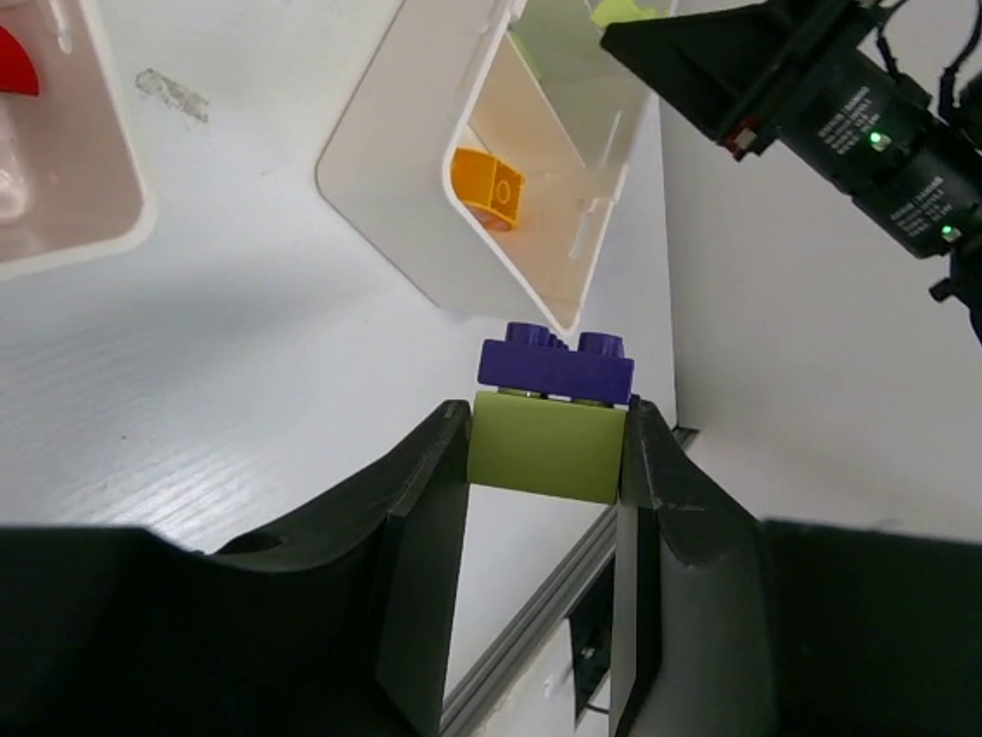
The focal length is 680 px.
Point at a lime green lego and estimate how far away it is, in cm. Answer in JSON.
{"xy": [536, 445], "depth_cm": 13.8}
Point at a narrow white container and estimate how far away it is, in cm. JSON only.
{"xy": [446, 82], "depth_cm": 31.0}
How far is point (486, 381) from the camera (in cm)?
14.1
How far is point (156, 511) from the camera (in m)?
0.274
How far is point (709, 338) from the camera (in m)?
0.858
